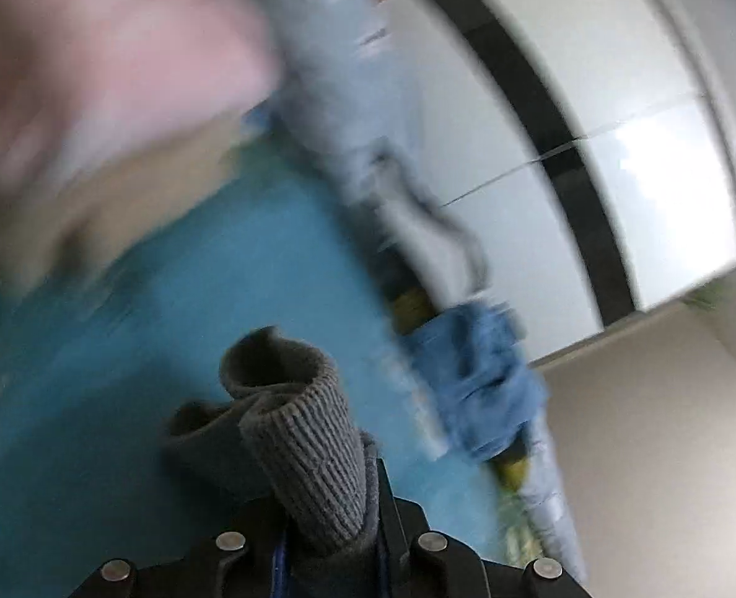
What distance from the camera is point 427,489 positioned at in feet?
1.261

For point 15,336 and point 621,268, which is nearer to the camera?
point 15,336

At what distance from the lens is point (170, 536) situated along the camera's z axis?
0.410 ft

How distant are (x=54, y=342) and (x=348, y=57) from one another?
73.7 centimetres

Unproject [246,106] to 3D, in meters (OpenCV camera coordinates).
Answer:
(-0.080, -0.140, 0.236)

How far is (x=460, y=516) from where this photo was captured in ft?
1.410

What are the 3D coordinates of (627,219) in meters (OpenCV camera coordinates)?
(1.400, -0.493, 1.681)

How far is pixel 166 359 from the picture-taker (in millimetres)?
177

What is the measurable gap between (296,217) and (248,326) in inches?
7.64

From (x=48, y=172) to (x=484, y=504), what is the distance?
661mm

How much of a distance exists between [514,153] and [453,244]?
142.4 centimetres

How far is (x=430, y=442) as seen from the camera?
453 mm

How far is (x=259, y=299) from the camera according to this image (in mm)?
282

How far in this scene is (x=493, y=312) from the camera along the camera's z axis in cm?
57.8

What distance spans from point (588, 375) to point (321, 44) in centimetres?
364.4

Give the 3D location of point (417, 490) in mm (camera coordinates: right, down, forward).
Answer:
(56, 197, 360)

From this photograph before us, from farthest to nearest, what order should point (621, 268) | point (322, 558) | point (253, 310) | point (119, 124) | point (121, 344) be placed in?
point (621, 268), point (253, 310), point (121, 344), point (119, 124), point (322, 558)

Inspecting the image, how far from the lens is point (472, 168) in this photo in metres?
1.749

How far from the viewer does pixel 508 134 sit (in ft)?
5.406

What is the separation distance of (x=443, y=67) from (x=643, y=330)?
10.553 feet

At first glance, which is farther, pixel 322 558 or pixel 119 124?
pixel 119 124

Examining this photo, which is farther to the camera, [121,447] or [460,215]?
[460,215]

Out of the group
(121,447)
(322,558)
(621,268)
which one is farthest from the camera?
(621,268)
